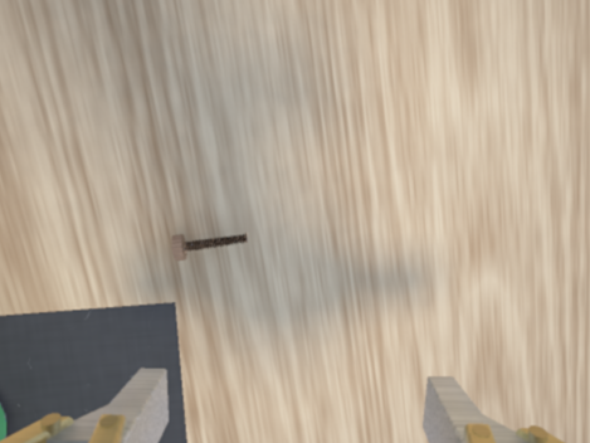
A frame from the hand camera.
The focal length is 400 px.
**Please verify whether the lens is less than 7 in from the point at (549, 144). True or false?**
False.

**Please verify whether the lens is less than 15 in from the bolt at (201, 244). True or false?**
True.

**Please verify whether the lens is less than 20 in from the point at (214, 267). True or false?**
True.

